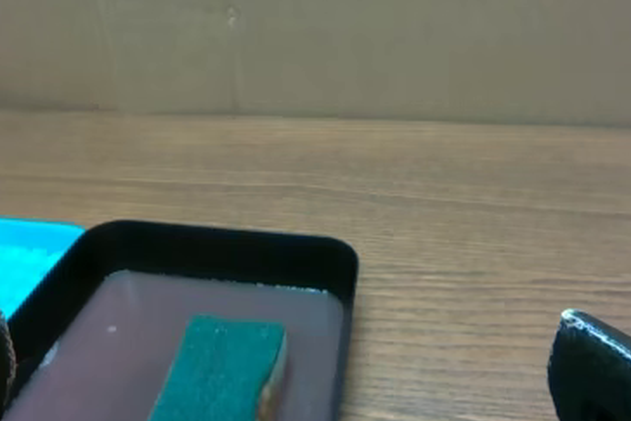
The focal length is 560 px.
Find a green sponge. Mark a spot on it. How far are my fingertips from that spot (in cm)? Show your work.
Where the fingertips would meet: at (276, 339), depth ≈ 9.5 cm
Green sponge: at (210, 411), depth ≈ 25.7 cm
Forward = object depth - fingertip depth = 25.7 - 9.5 = 16.2 cm
Right of the fingertips ≈ -3.1 cm
Down from the fingertips ≈ 9.3 cm
Total distance = sqrt(forward^2 + right^2 + down^2) = sqrt(16.2^2 + (-3.1)^2 + 9.3^2) = 18.9 cm
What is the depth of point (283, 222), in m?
0.454
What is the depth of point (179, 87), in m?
0.660
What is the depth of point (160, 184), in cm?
52.0
